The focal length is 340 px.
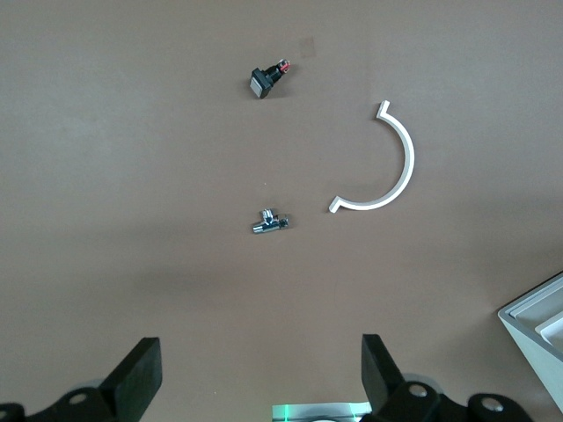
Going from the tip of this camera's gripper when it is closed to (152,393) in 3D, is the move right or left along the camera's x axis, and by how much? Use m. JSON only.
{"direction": "left", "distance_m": 0.044}

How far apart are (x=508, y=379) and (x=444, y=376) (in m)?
0.12

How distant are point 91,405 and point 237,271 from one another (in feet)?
1.65

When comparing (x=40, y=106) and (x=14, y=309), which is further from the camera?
(x=14, y=309)

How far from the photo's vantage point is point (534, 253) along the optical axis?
1.936 feet

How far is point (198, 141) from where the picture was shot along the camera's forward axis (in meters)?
0.56

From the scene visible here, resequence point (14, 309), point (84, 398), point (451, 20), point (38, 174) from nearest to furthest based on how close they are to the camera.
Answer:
point (84, 398) → point (451, 20) → point (38, 174) → point (14, 309)

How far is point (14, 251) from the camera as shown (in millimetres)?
596

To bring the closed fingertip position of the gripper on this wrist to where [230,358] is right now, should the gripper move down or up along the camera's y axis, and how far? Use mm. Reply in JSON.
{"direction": "down", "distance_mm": 205}

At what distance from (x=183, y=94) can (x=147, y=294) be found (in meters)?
0.35

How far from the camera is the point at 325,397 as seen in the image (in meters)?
0.65

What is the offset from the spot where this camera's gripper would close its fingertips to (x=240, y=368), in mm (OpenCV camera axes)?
(-71, 227, 472)

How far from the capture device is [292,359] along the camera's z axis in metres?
0.63

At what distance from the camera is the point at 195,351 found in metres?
0.63

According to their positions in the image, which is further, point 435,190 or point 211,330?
point 211,330

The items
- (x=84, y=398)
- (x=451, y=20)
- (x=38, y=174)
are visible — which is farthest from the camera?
(x=38, y=174)

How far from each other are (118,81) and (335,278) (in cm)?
48.6

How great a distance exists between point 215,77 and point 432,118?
0.35m

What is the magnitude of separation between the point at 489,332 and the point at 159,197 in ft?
2.09

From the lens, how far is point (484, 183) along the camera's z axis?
1.862 feet

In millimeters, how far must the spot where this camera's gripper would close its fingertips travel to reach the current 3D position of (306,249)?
430

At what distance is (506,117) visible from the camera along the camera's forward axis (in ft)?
1.79

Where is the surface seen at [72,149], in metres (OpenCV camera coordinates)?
(-0.351, -0.108, 0.561)

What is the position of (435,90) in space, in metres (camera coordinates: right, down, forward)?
(0.241, -0.199, 0.540)

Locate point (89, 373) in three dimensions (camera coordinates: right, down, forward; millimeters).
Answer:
(-370, 301, 640)

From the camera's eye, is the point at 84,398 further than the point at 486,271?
No

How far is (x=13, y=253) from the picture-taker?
0.60m
